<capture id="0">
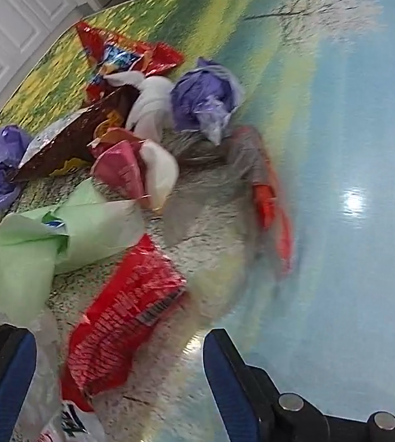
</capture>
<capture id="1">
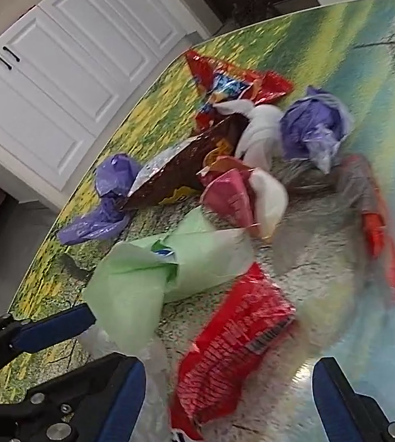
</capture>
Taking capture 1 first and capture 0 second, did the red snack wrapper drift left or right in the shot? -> Left.
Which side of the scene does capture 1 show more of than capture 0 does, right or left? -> Left.
